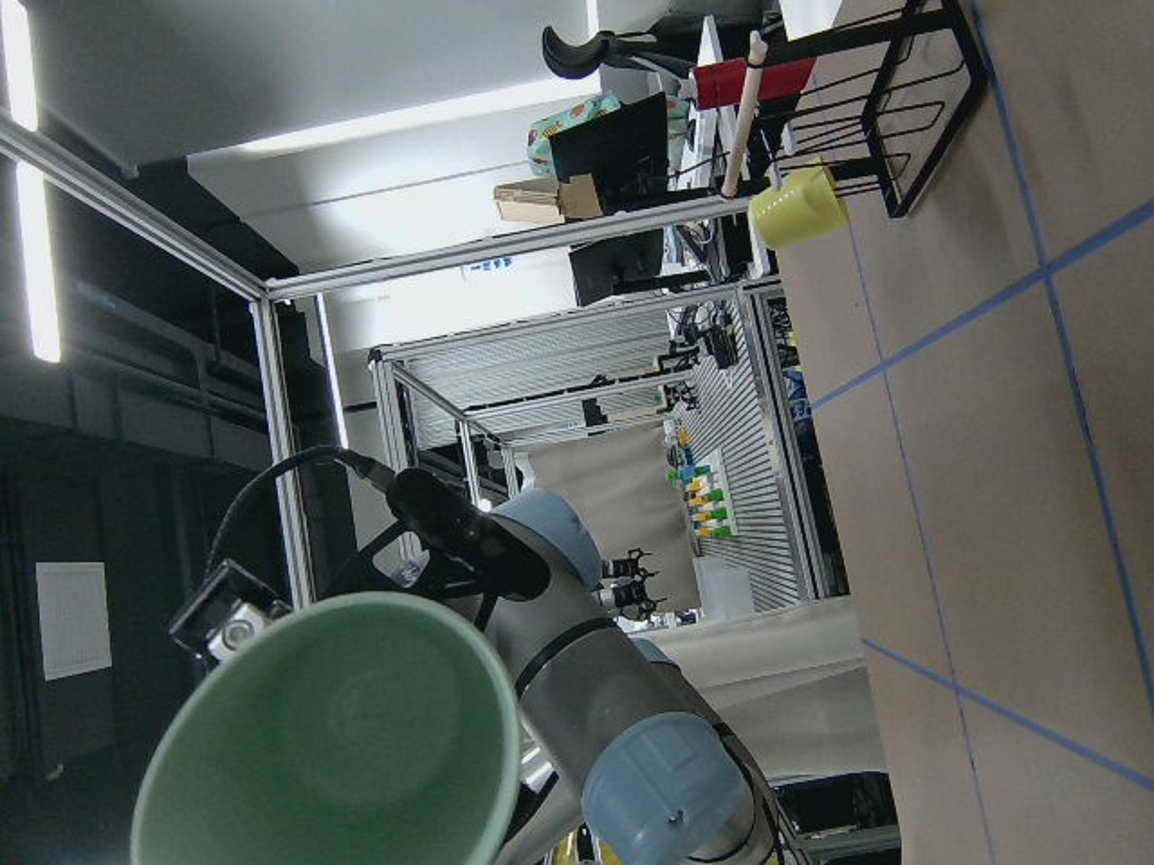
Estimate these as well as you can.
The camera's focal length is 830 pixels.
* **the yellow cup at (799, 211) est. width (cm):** 8.0
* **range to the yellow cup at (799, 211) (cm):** 82.1
